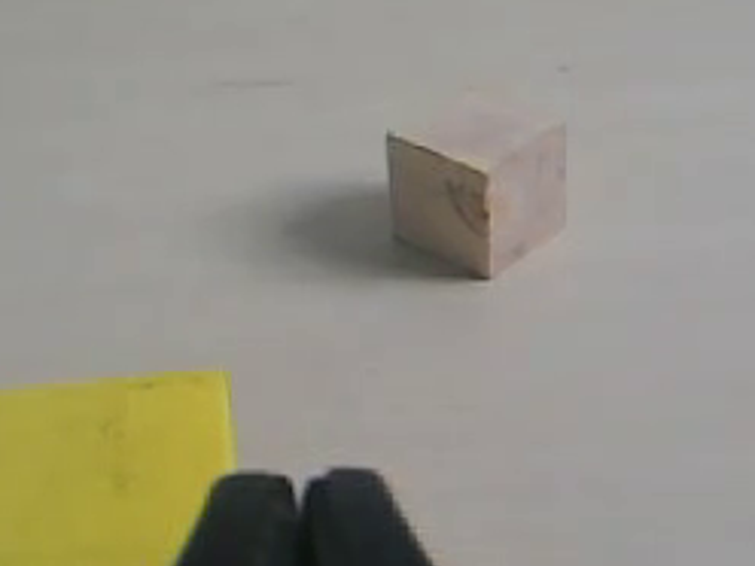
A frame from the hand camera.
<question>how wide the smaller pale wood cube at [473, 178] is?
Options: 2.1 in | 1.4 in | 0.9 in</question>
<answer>2.1 in</answer>
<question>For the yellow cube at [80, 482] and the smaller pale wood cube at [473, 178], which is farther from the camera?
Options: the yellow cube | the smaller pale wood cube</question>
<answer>the smaller pale wood cube</answer>
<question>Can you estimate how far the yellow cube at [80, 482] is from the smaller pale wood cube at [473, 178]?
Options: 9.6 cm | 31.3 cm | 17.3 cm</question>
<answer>17.3 cm</answer>
